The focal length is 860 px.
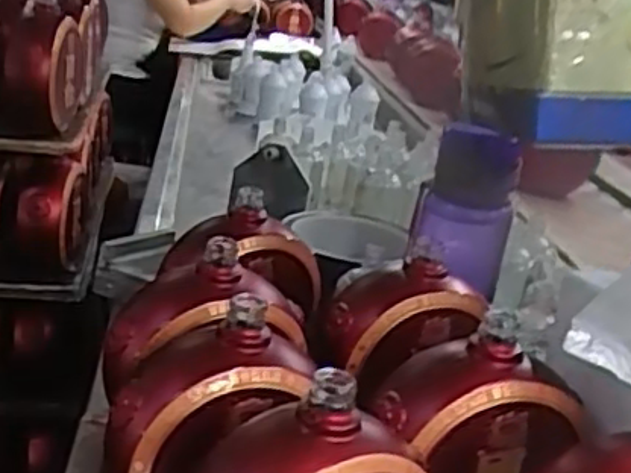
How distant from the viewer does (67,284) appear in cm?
101.5

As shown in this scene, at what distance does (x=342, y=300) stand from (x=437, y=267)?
0.07 meters

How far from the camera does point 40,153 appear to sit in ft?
3.11

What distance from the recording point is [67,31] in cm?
98.6

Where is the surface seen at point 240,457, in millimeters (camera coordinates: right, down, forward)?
(-37, 107, 420)

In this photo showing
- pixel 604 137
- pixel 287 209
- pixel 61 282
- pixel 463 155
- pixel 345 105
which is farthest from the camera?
pixel 345 105

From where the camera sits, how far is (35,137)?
935mm

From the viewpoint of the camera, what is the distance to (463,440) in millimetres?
505

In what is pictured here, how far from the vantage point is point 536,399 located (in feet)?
1.70

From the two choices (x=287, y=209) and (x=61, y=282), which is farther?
(x=61, y=282)

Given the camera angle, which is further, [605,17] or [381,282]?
[381,282]

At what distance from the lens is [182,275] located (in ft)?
1.91

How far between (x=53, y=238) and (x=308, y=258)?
0.41 m

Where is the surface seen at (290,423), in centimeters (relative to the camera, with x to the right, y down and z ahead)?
(-1.3, 9.0, 42.0)

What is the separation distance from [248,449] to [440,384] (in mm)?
150

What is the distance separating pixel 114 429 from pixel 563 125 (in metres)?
0.31

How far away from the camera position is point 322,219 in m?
0.89

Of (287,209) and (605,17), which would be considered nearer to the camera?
(605,17)

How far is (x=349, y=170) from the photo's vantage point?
116.5 cm

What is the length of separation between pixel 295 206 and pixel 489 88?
38.8 cm

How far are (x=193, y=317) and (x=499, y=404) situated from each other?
189 millimetres

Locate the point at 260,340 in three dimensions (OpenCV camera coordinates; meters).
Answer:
(-0.032, 0.058, 0.485)

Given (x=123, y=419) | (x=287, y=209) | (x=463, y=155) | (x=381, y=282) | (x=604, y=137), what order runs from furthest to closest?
(x=287, y=209) → (x=463, y=155) → (x=381, y=282) → (x=604, y=137) → (x=123, y=419)
